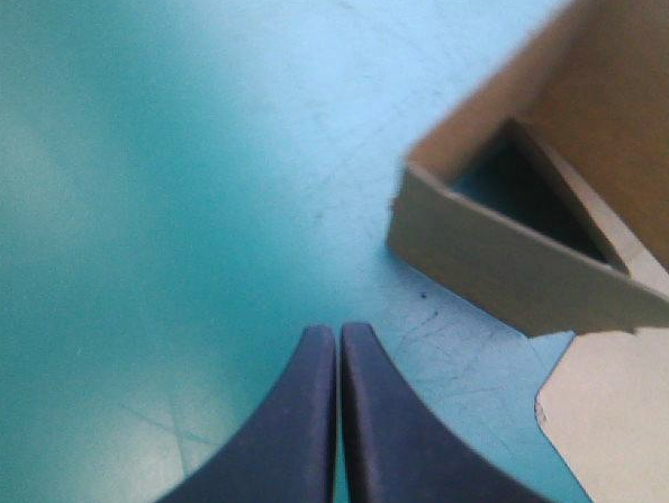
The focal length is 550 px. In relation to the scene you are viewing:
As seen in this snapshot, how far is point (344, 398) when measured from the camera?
104mm

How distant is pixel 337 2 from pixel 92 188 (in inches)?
7.87

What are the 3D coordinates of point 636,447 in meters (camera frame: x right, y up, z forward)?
(0.172, -0.111, 0.327)

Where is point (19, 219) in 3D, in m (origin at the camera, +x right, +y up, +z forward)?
(-0.199, 0.020, 0.353)

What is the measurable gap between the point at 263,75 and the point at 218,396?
0.667ft

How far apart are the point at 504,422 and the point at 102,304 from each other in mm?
250

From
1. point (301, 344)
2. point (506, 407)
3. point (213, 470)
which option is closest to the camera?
point (213, 470)

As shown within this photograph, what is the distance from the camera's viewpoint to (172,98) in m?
0.359

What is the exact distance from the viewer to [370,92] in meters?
0.354

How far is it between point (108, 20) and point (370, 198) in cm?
21.3

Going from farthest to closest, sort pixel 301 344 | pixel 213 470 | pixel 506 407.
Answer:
pixel 506 407, pixel 301 344, pixel 213 470

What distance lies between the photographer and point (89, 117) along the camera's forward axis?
0.360 meters

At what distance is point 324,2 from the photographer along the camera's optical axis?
0.362m

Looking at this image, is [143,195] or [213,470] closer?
[213,470]

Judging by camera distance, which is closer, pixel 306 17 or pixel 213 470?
pixel 213 470

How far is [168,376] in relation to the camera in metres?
0.339

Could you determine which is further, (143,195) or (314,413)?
(143,195)

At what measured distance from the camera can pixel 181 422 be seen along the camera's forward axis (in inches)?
13.22

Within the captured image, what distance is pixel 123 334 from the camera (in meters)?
0.343

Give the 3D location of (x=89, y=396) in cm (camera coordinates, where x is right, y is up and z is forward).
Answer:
(-14.6, -8.6, 33.9)

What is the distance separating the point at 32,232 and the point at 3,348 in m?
0.072

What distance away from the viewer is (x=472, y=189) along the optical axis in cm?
34.6

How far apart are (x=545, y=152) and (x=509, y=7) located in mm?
103
